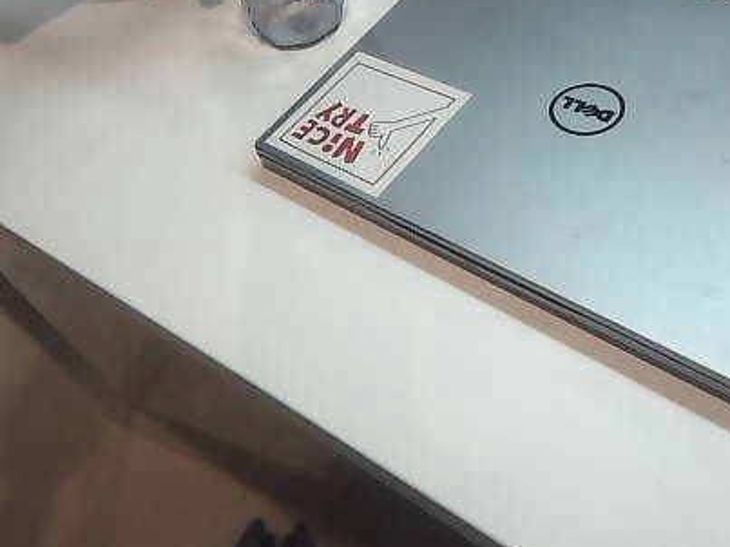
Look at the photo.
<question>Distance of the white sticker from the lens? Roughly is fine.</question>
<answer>492 mm</answer>
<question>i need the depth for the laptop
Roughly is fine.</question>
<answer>416 mm</answer>
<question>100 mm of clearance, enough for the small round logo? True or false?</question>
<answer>True</answer>
